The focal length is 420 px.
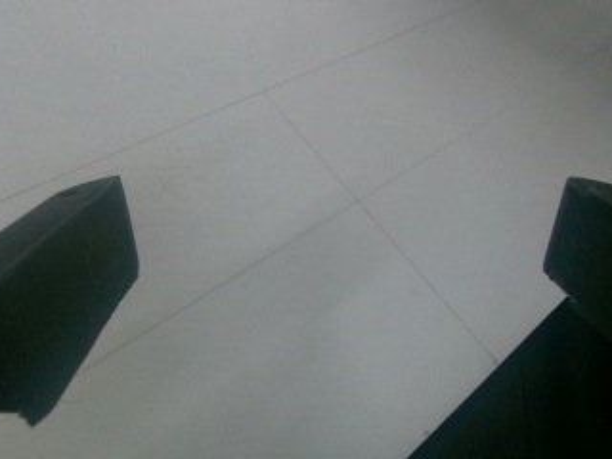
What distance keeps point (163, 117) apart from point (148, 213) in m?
0.062

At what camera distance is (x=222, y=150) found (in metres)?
0.231

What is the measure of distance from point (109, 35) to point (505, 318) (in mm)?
283

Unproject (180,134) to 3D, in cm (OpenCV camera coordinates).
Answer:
(-7.0, -5.3, 23.2)

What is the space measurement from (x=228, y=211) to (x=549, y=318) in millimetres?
175

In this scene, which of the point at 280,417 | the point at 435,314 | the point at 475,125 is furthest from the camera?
the point at 475,125

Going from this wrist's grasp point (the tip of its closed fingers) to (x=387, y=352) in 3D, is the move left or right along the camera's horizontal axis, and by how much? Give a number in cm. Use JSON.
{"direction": "right", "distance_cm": 3.1}

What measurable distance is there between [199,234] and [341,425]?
11.0 centimetres

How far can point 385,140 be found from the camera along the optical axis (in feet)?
0.827

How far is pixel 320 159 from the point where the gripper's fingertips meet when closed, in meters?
0.136

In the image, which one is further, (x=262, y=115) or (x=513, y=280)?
(x=262, y=115)

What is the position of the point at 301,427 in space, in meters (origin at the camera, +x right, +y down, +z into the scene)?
(-0.002, 0.082, 0.172)

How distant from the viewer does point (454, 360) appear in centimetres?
19.5

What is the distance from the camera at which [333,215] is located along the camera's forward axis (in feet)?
0.730

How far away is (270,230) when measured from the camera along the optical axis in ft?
0.698

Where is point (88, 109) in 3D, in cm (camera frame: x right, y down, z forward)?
(-12.0, -6.6, 23.1)

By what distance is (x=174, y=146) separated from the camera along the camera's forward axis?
8.98 inches

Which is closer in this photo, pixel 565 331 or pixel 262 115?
pixel 565 331

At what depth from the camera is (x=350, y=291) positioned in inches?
8.02

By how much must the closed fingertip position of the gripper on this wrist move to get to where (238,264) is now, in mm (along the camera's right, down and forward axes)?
(-40, 22, 94)

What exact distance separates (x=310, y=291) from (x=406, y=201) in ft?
0.257

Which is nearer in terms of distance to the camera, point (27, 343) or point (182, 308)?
point (27, 343)

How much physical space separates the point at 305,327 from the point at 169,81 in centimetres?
16.7

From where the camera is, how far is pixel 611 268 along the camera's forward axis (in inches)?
2.63

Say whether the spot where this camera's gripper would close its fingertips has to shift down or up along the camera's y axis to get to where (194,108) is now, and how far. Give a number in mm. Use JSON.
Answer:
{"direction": "up", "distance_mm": 66}

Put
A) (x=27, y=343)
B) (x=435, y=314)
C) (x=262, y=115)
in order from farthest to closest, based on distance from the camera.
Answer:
1. (x=262, y=115)
2. (x=435, y=314)
3. (x=27, y=343)

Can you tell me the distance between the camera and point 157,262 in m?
0.196
